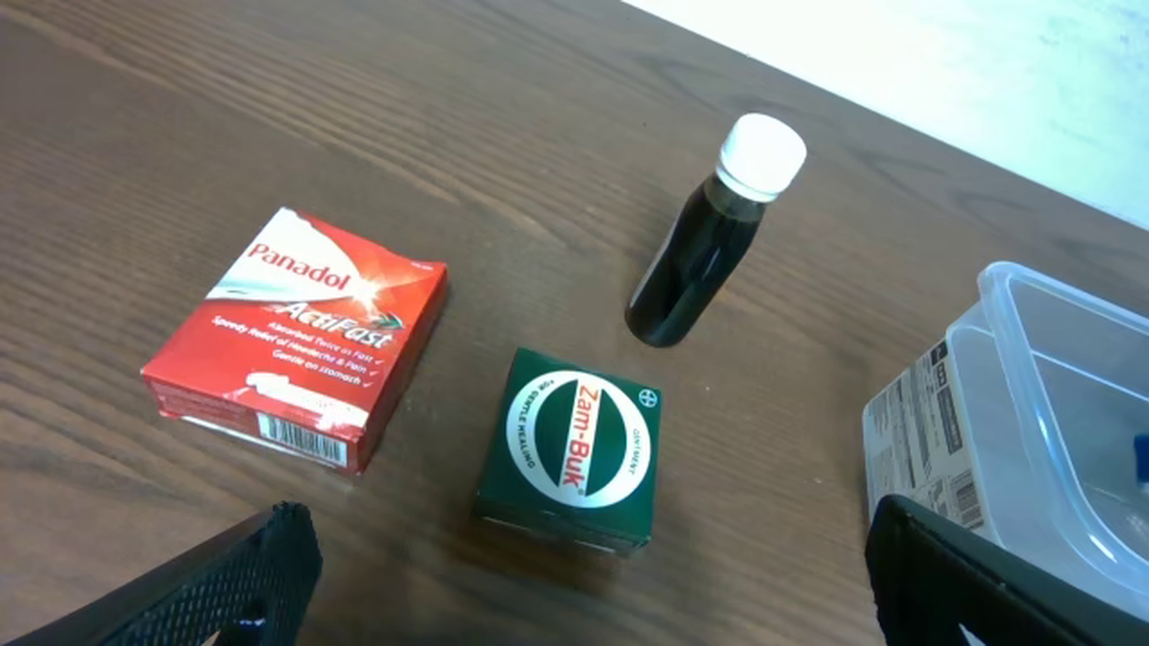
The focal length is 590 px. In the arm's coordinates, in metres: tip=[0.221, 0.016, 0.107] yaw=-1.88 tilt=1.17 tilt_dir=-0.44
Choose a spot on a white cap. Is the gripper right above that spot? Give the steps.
White cap: at (763, 149)
Spot straight below the gripper: below the image
Error right in the image ≈ 0.077 m
Error up in the image ≈ 0.155 m
Image right, in the arm's axes = (cos(yaw), sin(yaw)) = (cos(-1.88), sin(-1.88)) = (-0.304, -0.953)
Image up, in the arm's axes = (-sin(yaw), cos(yaw)) = (0.953, -0.304)
Move = error right × image right + error up × image up = 0.077 × (-0.304, -0.953) + 0.155 × (0.953, -0.304) = (0.124, -0.121) m
New position = tip + move = (0.221, 0.016) + (0.124, -0.121) = (0.345, -0.105) m
Distance to move = √(0.124² + (-0.121)²) = 0.173 m
Lined up (within 0.02 m)? 0.173 ≥ 0.02, so no
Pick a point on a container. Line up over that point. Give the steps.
Container: at (1002, 424)
Spot straight below the gripper: below the image
Error right in the image ≈ 0.179 m
Error up in the image ≈ 0.074 m
Image right, in the arm's axes = (cos(yaw), sin(yaw)) = (cos(-1.88), sin(-1.88)) = (-0.304, -0.953)
Image up, in the arm's axes = (-sin(yaw), cos(yaw)) = (0.953, -0.304)
Move = error right × image right + error up × image up = 0.179 × (-0.304, -0.953) + 0.074 × (0.953, -0.304) = (0.016, -0.193) m
New position = tip + move = (0.221, 0.016) + (0.016, -0.193) = (0.237, -0.177) m
Distance to move = √(0.016² + (-0.193)²) = 0.194 m
Already lined up (within 0.02 m)? 0.194 ≥ 0.02, so no
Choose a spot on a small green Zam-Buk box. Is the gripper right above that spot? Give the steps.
Small green Zam-Buk box: at (571, 458)
Spot straight below the gripper: below the image
Error right in the image ≈ 0.029 m
Error up in the image ≈ 0.063 m
Image right, in the arm's axes = (cos(yaw), sin(yaw)) = (cos(-1.88), sin(-1.88)) = (-0.304, -0.953)
Image up, in the arm's axes = (-sin(yaw), cos(yaw)) = (0.953, -0.304)
Move = error right × image right + error up × image up = 0.029 × (-0.304, -0.953) + 0.063 × (0.953, -0.304) = (0.051, -0.047) m
New position = tip + move = (0.221, 0.016) + (0.051, -0.047) = (0.272, -0.031) m
Distance to move = √(0.051² + (-0.047)²) = 0.069 m
Lined up (within 0.02 m)? 0.069 ≥ 0.02, so no
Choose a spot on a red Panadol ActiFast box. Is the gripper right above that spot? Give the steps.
Red Panadol ActiFast box: at (280, 368)
Spot straight below the gripper: below the image
Error right in the image ≈ -0.074 m
Error up in the image ≈ 0.077 m
Image right, in the arm's axes = (cos(yaw), sin(yaw)) = (cos(-1.88), sin(-1.88)) = (-0.304, -0.953)
Image up, in the arm's axes = (-sin(yaw), cos(yaw)) = (0.953, -0.304)
Move = error right × image right + error up × image up = -0.074 × (-0.304, -0.953) + 0.077 × (0.953, -0.304) = (0.096, 0.047) m
New position = tip + move = (0.221, 0.016) + (0.096, 0.047) = (0.317, 0.063) m
Distance to move = √(0.096² + 0.047²) = 0.107 m
Lined up (within 0.02 m)? 0.107 ≥ 0.02, so no
